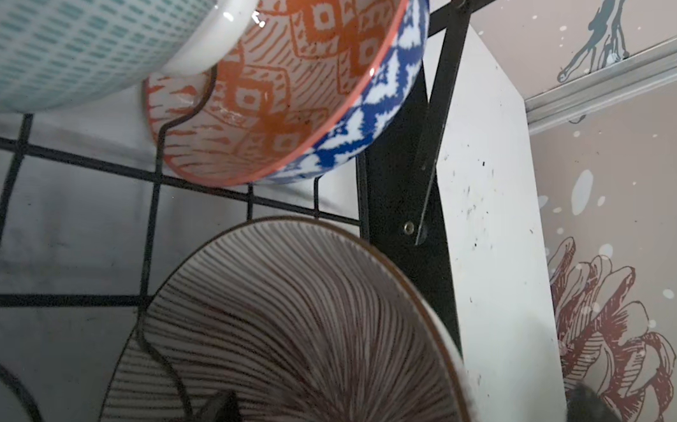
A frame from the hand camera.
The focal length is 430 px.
Operator: What's the depth of the mauve-striped bowl at (x=312, y=356) in this frame (m)? Digits only.
Robot: 0.144
Operator: Need the closer of the point at (x=422, y=257) and the point at (x=241, y=266) to the camera.
Robot: point at (x=241, y=266)
Operator: I'd like the distance from the camera to the point at (x=108, y=25). Answer in m. Digits only.
Robot: 0.085
Operator: What depth would a depth sensor at the camera report for the point at (x=193, y=161) (m)? Digits only.
Robot: 0.151
Operator: What's the distance to the point at (x=319, y=242) from the camera position (m)? Digits only.
Robot: 0.115
Operator: camera to the point at (x=604, y=316) distance pls
Answer in m. Digits only.
Robot: 0.503
Operator: Find the depth of the point at (x=522, y=398). Answer in m. Digits only.
Robot: 0.368
